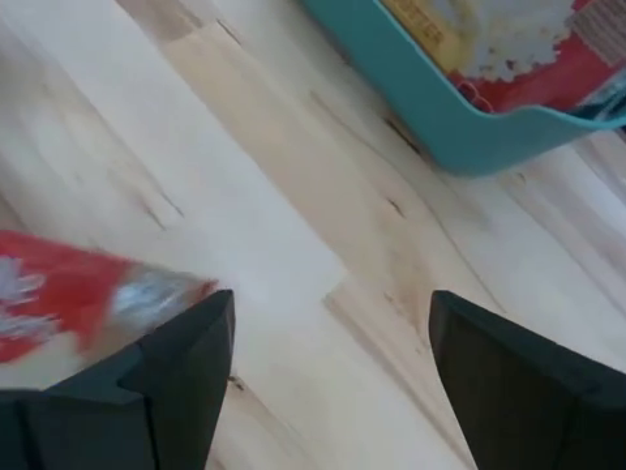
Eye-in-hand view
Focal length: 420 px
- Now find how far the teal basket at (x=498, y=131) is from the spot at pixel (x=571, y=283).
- 0.108 m
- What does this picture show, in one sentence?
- It shows a gripper's dark fingers over a wood-grain surface, with a red package on the left and a teal bin of packaged goods at the top right.
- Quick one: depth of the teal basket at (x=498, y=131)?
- 0.197 m
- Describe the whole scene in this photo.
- A light wooden surface with visible grain fills most of the view, with a teal container holding colorful packaging at the top right. A blurry red and white package is at the left. Two dark gripper fingers reach in from the bottom edge.
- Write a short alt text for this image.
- Gripper fingers above a wooden surface with a red package and a teal bin.
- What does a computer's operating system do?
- It manages the computer's hardware and lets other programs run on it.
